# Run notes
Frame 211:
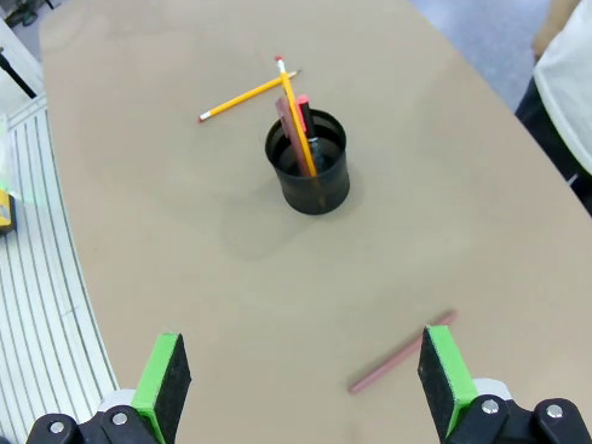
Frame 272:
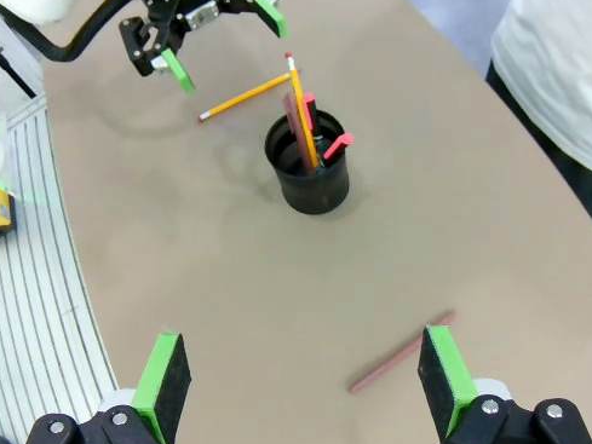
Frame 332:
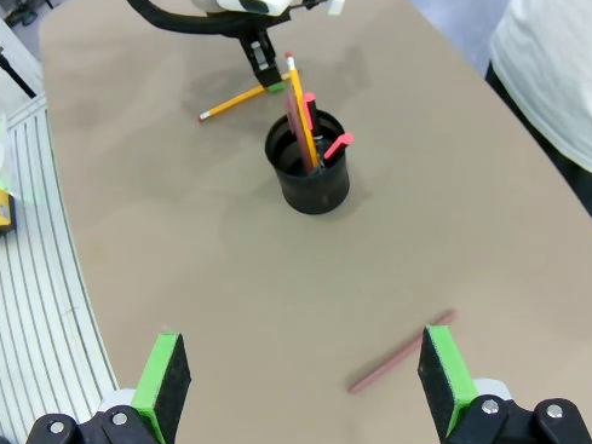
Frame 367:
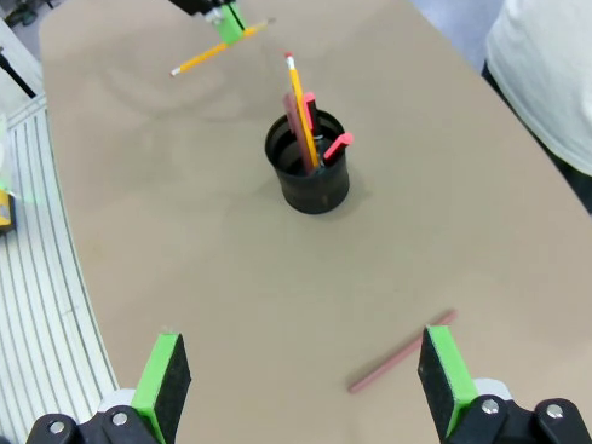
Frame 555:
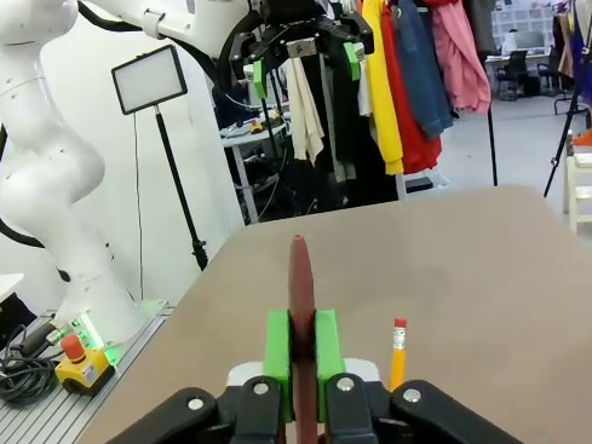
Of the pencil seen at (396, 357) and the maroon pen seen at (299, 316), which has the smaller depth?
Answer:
the maroon pen
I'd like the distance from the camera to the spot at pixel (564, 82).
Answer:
486.0 cm
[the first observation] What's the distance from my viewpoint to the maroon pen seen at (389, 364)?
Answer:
43.7 cm
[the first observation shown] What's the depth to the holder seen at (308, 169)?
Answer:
46.0 cm
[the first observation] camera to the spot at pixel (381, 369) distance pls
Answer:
43.6 cm
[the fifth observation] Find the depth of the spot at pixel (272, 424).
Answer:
9.3 cm
